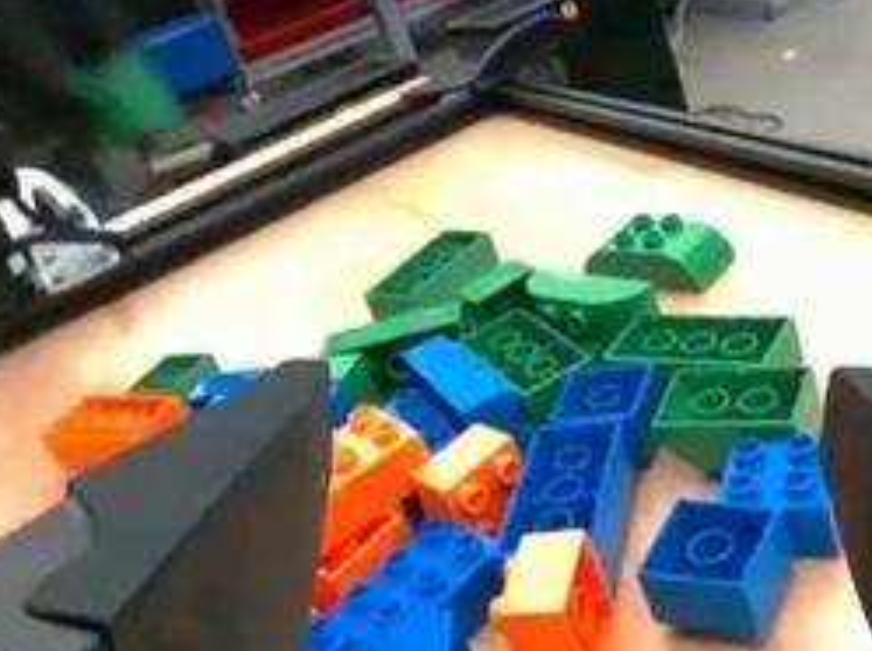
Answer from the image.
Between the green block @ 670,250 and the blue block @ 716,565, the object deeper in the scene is the green block.
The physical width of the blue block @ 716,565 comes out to 4 cm.
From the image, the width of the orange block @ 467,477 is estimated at 3 cm.
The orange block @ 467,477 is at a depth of 37 cm.
